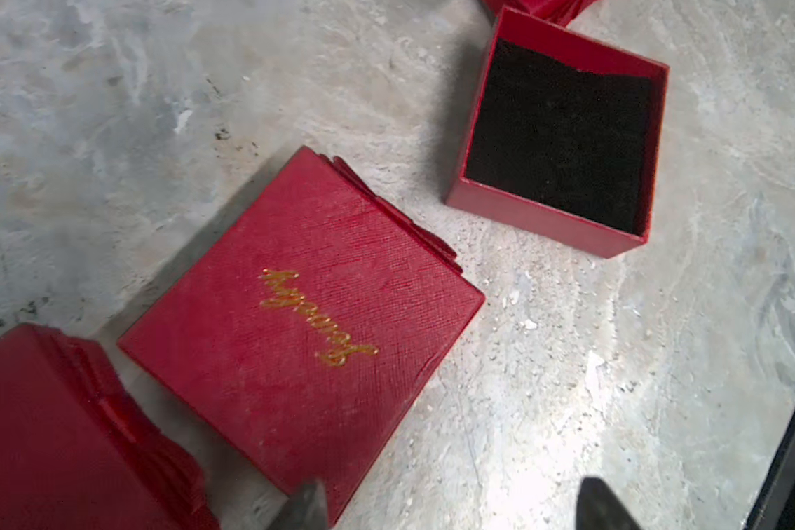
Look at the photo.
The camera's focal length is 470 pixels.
lateral delta fingertips to the red box @ (x=306, y=328)
In centimeters, please. Count right as positive. -> -4.7
In the direction the gripper is pointing, how far off is the red box @ (x=306, y=328) (centimeters)? -> 6.2
